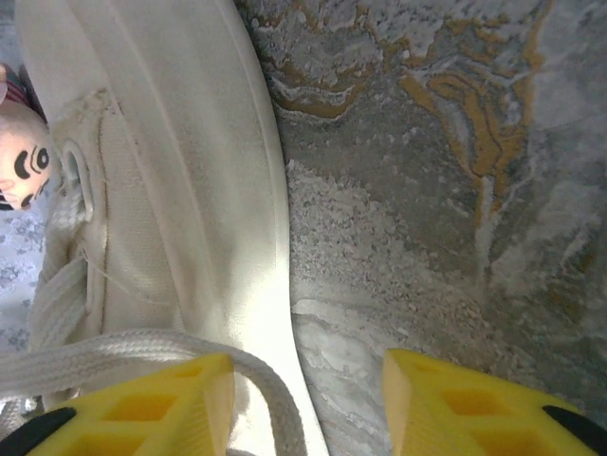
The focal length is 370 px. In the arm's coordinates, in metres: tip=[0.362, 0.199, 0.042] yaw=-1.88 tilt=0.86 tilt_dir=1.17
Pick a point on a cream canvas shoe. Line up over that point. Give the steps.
Cream canvas shoe: at (167, 237)
Going straight down, the gripper lands at: (308, 368)
Error right in the picture: about -0.037 m
Error up in the picture: about 0.029 m
Picture right, in the arm's axes = (cos(yaw), sin(yaw)) = (cos(-1.88), sin(-1.88)) = (-0.304, -0.953)
Picture up, in the arm's axes = (-sin(yaw), cos(yaw)) = (0.953, -0.304)
Move = error right * picture right + error up * picture up = -0.037 * (-0.304, -0.953) + 0.029 * (0.953, -0.304) = (0.039, 0.026) m
New position = tip + move = (0.362, 0.199) + (0.039, 0.026) = (0.401, 0.225) m
Distance to move = sqrt(0.039^2 + 0.026^2) = 0.047 m
Lined up before moving (within 0.02 m)? 0.047 >= 0.02, so no
